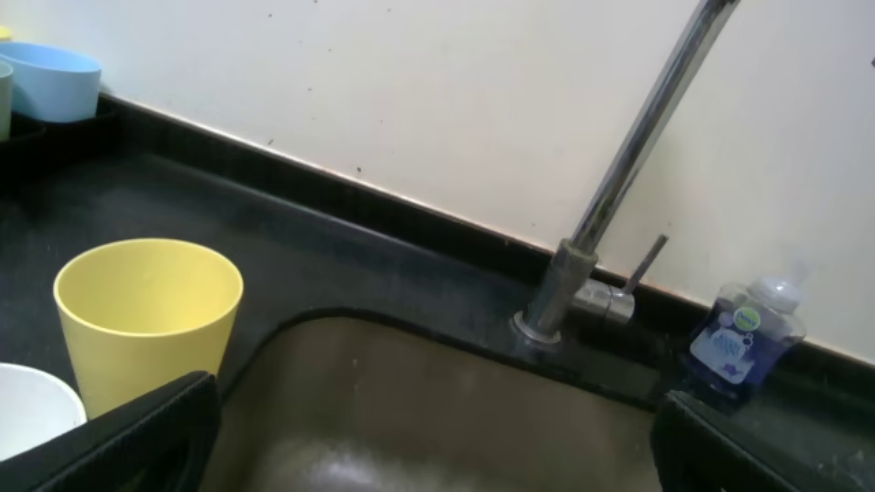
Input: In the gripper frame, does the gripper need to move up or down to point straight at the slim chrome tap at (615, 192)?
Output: down
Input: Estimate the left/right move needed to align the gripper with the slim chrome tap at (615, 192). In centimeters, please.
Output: right: 14.4 centimeters
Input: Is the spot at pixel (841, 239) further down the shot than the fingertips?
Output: no
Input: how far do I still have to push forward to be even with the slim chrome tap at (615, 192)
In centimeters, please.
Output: 28.2 centimeters
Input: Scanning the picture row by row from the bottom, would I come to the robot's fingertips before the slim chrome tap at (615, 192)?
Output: yes
